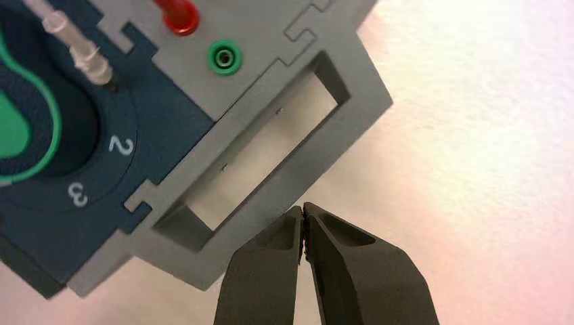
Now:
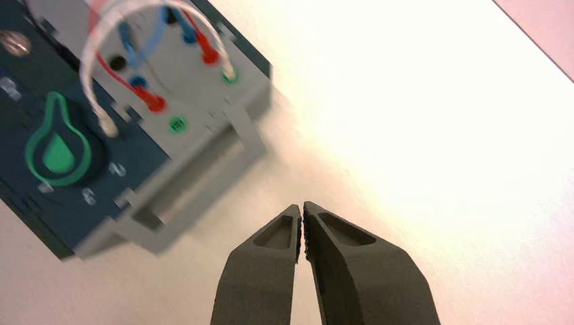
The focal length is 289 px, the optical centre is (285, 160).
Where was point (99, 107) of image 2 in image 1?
[67, 24]
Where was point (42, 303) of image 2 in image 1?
[52, 311]
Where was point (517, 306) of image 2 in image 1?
out of view
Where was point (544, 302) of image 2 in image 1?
out of view
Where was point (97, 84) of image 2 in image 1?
out of view
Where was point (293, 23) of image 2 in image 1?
out of view
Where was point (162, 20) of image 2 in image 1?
out of view
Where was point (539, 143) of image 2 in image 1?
out of view
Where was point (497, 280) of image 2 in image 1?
out of view
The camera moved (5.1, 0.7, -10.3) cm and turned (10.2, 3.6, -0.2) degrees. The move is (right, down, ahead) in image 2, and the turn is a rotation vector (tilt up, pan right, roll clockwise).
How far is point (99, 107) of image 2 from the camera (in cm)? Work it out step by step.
Match in image 1: (67, 24)
Lens distortion: small
Without the rotation = (67, 24) rotated by (-10.2, -3.6, 0.2) degrees = (53, 77)
Shift in x = 53 - 99 = -46 px
Pixels from centre = 53 - 285 = -232 px
Depth = (focal length · move right - pixels from centre · move ahead) / shift = (289 · 5.1 - (-232) · (-10.3)) / (-46) = (1473.9 - 2389.6) / (-46) = -915.7 / (-46) = 19.9 cm
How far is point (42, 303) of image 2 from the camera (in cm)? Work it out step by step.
Match in image 1: (52, 311)
Lens distortion: small
Without the rotation = (52, 311) rotated by (-10.2, -3.6, 0.2) degrees = (-13, 395)
Shift in y = 395 - 303 = 92 px
Pixels from centre = 395 - 160 = 235 px
Depth = (focal length · move down - pixels from centre · move ahead) / shift = (289 · 0.7 - 235 · (-10.3)) / 92 = (202.3 - (-2420.5)) / 92 = 2622.8 / 92 = 28.5 cm
